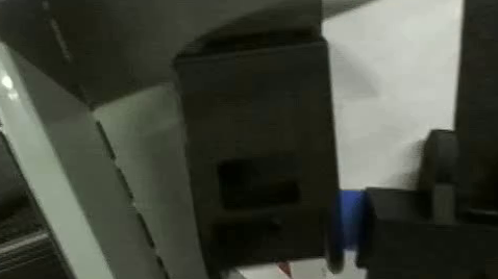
Prompt: Is the black block at x=255, y=80 more than 9 cm wide, edge to edge?
Response: no

Prompt: Actual length of the black block at x=255, y=80, please. Measure in centimeters. A rough figure will do.
Response: 7 cm

